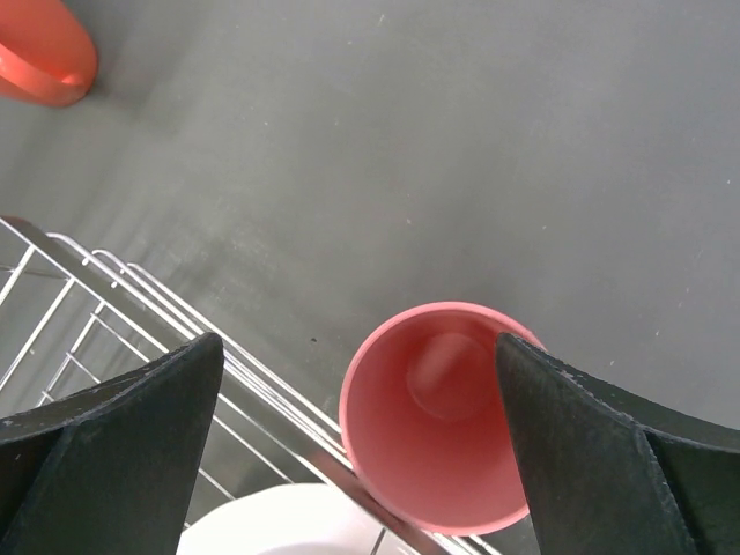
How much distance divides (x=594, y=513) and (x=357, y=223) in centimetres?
20.8

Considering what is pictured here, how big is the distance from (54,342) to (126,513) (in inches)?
10.79

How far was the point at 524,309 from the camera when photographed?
0.825 ft

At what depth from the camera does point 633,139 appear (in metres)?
0.24

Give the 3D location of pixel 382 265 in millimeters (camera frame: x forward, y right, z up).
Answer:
(268, 7, 9)

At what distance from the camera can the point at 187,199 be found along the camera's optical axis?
0.29 metres

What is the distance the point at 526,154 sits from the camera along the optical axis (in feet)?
0.84

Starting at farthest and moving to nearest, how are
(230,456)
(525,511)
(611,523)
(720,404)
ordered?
(230,456) > (720,404) > (525,511) > (611,523)

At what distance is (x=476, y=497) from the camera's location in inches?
5.77

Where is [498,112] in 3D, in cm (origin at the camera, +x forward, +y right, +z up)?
(26.0, 7.4, 9.7)

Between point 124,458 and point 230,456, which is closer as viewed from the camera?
point 124,458

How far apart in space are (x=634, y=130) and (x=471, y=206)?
97 mm

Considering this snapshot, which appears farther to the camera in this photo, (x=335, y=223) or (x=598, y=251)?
(x=335, y=223)

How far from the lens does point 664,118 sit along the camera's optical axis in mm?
243

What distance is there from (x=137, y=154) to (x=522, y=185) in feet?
0.82

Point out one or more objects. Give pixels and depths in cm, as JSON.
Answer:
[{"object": "pink cup", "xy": [439, 412], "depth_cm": 25.2}]

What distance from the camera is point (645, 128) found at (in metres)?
0.24

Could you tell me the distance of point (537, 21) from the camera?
0.848 ft
